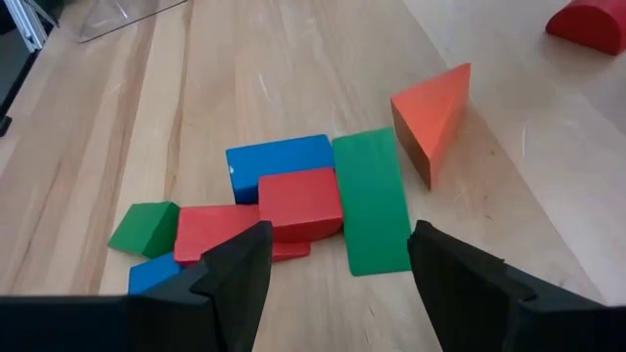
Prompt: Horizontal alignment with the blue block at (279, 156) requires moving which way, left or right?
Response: Aligning the TCP with the blue block at (279, 156) requires a shift to the left.

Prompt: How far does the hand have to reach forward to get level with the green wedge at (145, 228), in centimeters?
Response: The approach depth from the fingertips to the green wedge at (145, 228) is about 5.5 centimeters.

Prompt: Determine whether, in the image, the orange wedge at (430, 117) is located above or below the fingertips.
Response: In the image, the orange wedge at (430, 117) is above the fingertips.

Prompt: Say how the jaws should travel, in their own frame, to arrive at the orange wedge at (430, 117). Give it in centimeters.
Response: In gripper coordinates, the offset from the fingertips to the orange wedge at (430, 117) is 4.2 centimeters to the right, 3.1 centimeters up and 4.8 centimeters forward.

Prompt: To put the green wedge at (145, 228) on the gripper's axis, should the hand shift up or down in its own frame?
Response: To aim directly at the green wedge at (145, 228), the end effector must shift, in its own frame, down.

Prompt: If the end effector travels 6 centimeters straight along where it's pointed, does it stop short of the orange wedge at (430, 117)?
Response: no

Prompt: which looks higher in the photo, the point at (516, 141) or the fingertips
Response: The point at (516, 141) is higher in the photo.

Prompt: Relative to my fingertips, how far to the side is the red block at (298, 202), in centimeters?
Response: Seen from the wrist camera, the red block at (298, 202) is offset from the fingertips by 1.8 centimeters to the left.

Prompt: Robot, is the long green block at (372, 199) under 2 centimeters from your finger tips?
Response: no

